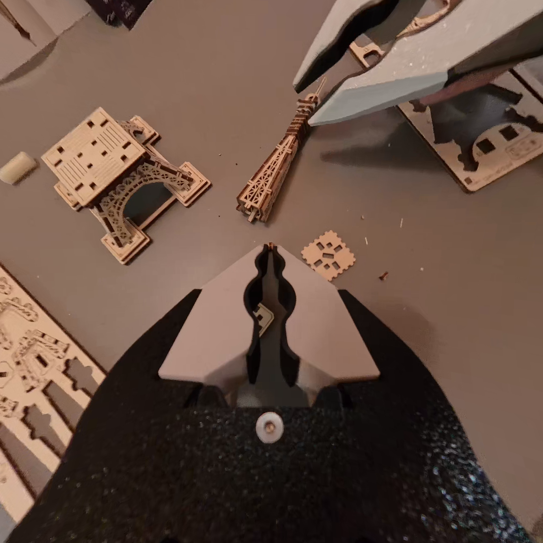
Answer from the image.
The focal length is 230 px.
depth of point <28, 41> approximately 18.6 centimetres
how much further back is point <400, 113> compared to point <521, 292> approximately 2.7 centimetres
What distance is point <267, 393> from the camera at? approximately 13.9 centimetres
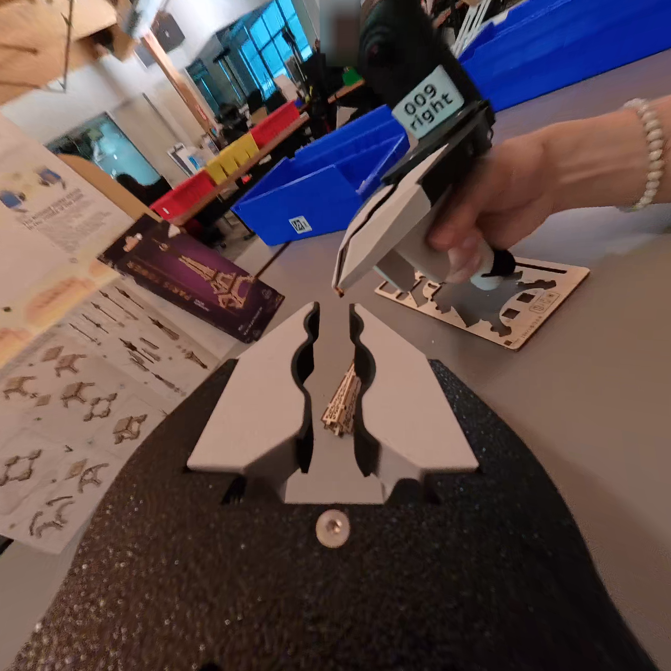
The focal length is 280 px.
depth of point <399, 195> approximately 14.5 centimetres
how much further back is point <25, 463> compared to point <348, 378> approximately 4.3 centimetres
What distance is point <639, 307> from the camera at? approximately 18.2 centimetres
